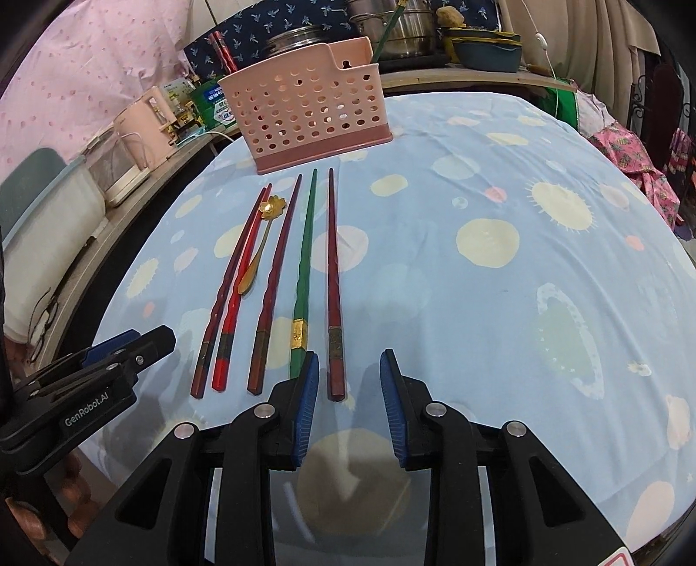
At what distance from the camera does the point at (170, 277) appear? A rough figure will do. 9 in.
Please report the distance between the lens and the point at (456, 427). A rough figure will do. 3 in.
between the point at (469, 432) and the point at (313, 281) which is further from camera The point at (313, 281).
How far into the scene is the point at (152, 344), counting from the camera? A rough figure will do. 5 in.
